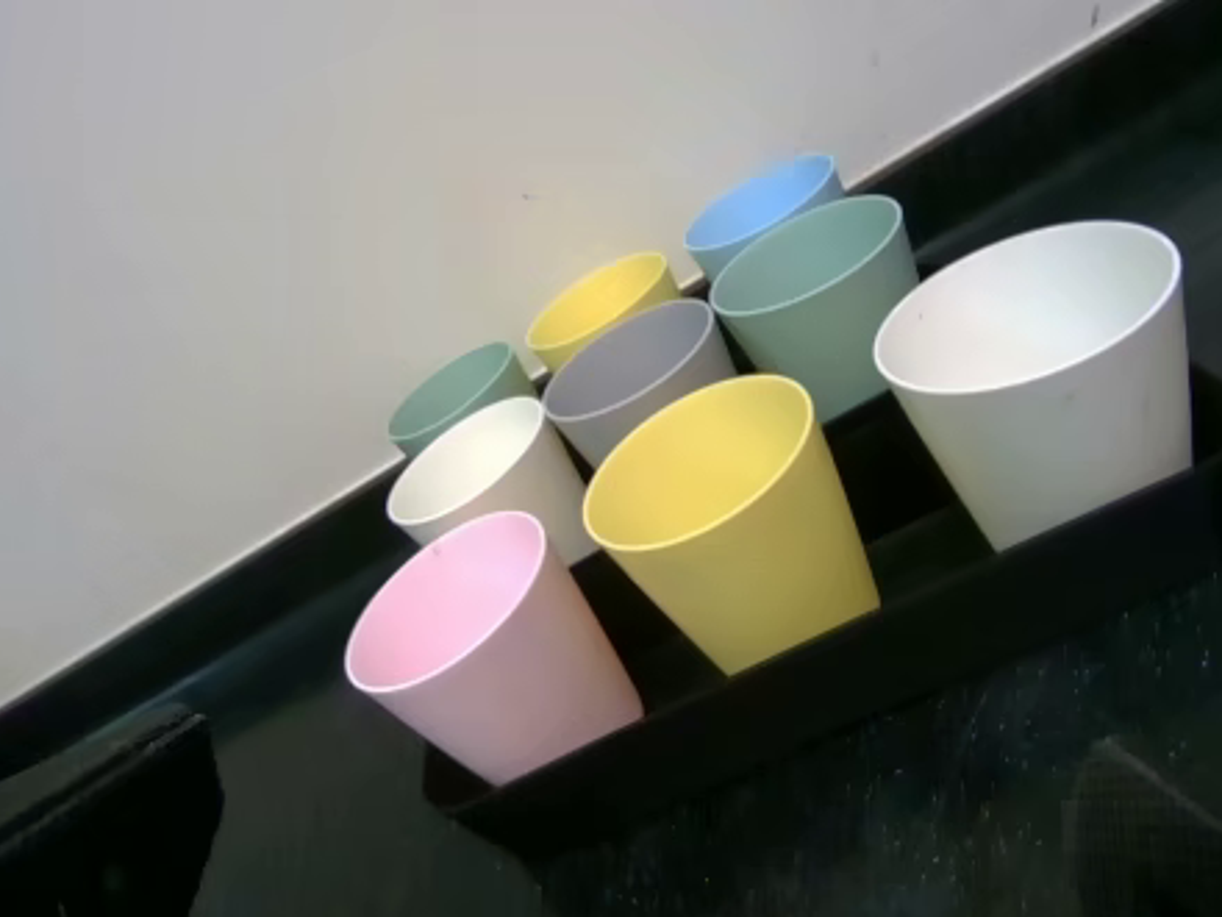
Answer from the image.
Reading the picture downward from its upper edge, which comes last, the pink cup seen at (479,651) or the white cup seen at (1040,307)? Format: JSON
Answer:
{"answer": "the pink cup"}
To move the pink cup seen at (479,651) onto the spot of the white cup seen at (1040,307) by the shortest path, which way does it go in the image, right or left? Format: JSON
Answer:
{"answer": "right"}
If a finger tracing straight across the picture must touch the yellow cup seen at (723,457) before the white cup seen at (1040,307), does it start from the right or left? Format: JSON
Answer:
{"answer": "left"}
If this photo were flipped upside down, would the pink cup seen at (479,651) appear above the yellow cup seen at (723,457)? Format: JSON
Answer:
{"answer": "yes"}
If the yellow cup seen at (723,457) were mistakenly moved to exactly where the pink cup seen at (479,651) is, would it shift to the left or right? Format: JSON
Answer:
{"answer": "left"}
